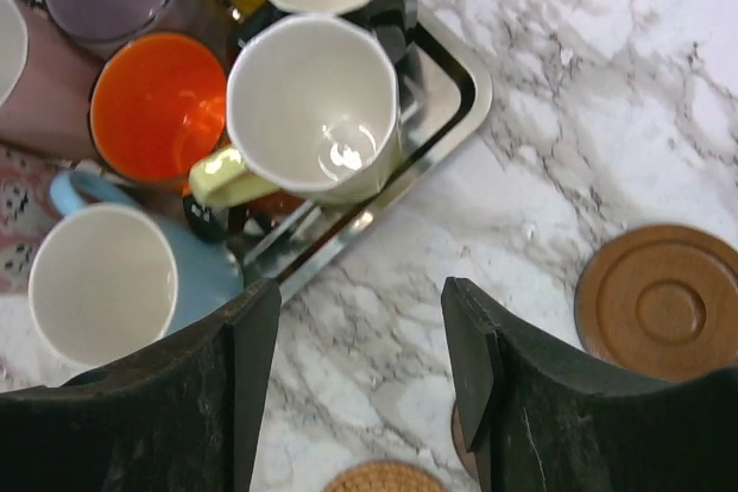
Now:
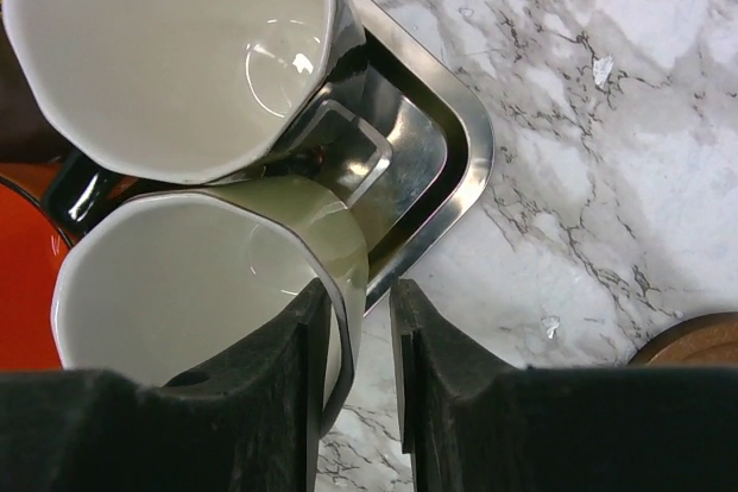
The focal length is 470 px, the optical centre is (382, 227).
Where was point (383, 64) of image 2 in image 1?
[423, 42]
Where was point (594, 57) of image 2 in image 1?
[561, 48]
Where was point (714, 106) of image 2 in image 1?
[641, 82]
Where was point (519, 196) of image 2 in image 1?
[509, 133]
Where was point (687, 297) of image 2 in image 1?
[630, 213]
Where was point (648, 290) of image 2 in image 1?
[601, 206]
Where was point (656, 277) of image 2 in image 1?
[607, 196]
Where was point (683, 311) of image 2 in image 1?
[628, 224]
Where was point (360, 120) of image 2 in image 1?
[405, 76]
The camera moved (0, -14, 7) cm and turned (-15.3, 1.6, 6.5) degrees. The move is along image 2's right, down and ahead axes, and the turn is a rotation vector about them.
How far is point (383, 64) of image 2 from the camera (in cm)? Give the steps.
Same point in image 1: (423, 42)
Lens distortion: small
Without the rotation = (423, 42) rotated by (15.3, -1.6, -6.5) degrees = (383, -127)
Shift in y = -127 − 64 = -191 px
Pixels from centre = -127 − 227 = -354 px
Depth = (focal length × move down − pixels from centre × move ahead) / shift = (470 × (-14) − (-354) × 7) / (-191) = (-6580 − (-2478)) / (-191) = -4102 / (-191) = 21.5 cm
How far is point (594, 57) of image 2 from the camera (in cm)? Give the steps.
Same point in image 1: (561, 48)
Lens distortion: small
Without the rotation = (561, 48) rotated by (15.3, -1.6, -6.5) degrees = (541, -136)
Shift in y = -136 − 57 = -193 px
Pixels from centre = -136 − 227 = -363 px
Depth = (focal length × move down − pixels from centre × move ahead) / shift = (470 × (-14) − (-363) × 7) / (-193) = (-6580 − (-2541)) / (-193) = -4039 / (-193) = 20.9 cm
